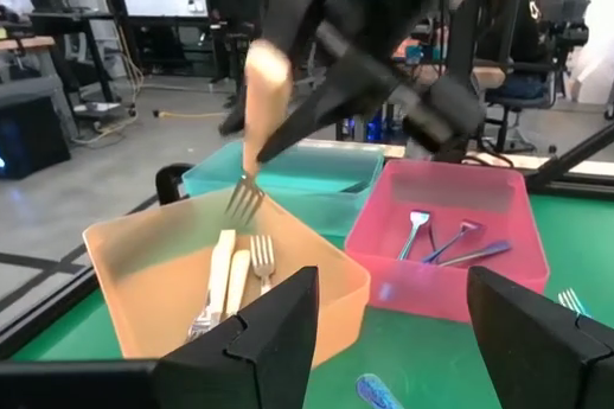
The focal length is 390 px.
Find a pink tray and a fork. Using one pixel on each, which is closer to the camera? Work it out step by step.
Pink tray: pixel (466, 193), depth ≈ 55.4 cm
Fork: pixel (261, 243), depth ≈ 46.3 cm
Compare the depths: 46.3 < 55.4
Closer: fork
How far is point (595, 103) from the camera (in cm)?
405.0
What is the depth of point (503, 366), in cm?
8.6
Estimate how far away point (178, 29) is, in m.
4.629
